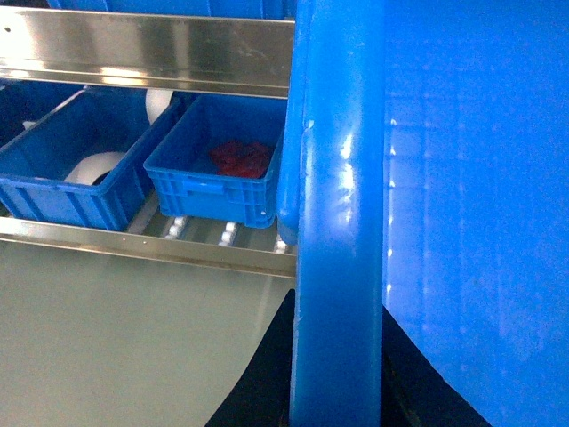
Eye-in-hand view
Question: How much distance lies between the point at (424, 149) and the point at (556, 130), point to point in centimeters?
Answer: 8.6

Question: How much distance lies between the point at (136, 177) and the point at (523, 191), point to point in centimeters?
Answer: 88.5

Question: How much distance lies between the point at (356, 385) and the point at (398, 383), point to point in centimeters?
Answer: 1.1

Question: Is the point at (398, 383) nearer the camera than the point at (523, 191), or is it the reverse?
Answer: point at (398, 383)

Question: If I'm looking through this camera, how far away is the point at (424, 149) in centimeters?
Answer: 23.7

Question: Of the point at (136, 177) and the point at (380, 51), which lies nearer to the camera?
Answer: point at (380, 51)

Question: Camera distance of the point at (556, 130) in centimeters?
Answer: 23.2

Question: How far into the scene is the point at (356, 385), counting from the camera in centimeters?
Answer: 6.4

